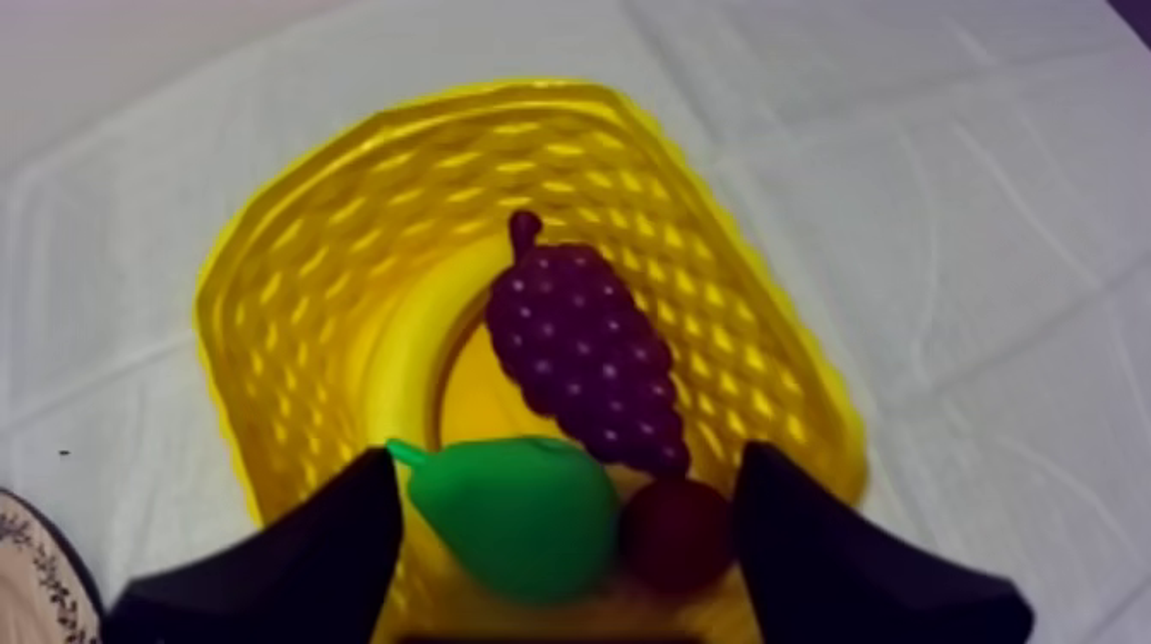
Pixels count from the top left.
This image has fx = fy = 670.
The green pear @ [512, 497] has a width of 69 mm.
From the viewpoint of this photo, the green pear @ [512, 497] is 231 mm away.
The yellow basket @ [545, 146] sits 273 mm from the camera.
